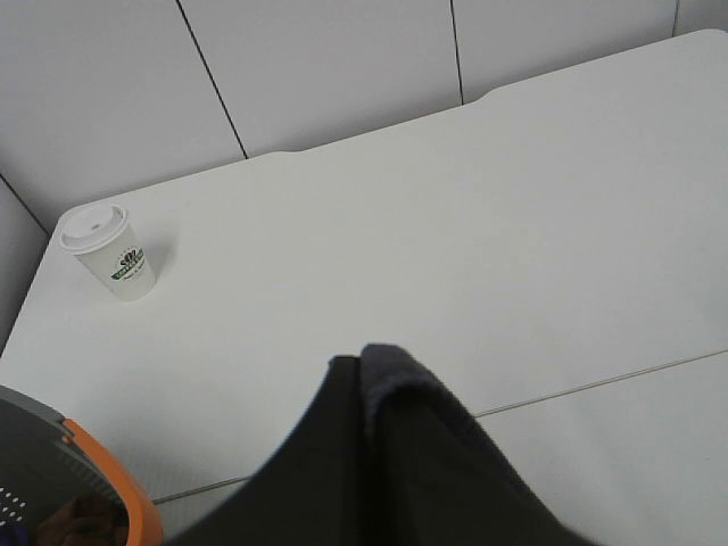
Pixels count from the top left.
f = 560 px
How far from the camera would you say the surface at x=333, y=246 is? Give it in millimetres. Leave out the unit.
785
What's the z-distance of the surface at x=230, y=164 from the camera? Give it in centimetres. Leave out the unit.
101.7
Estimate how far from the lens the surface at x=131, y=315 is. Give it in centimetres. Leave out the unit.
77.3
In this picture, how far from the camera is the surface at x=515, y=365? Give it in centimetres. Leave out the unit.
58.2
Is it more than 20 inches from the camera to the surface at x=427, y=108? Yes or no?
Yes.
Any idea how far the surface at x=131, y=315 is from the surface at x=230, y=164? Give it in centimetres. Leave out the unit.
35.4
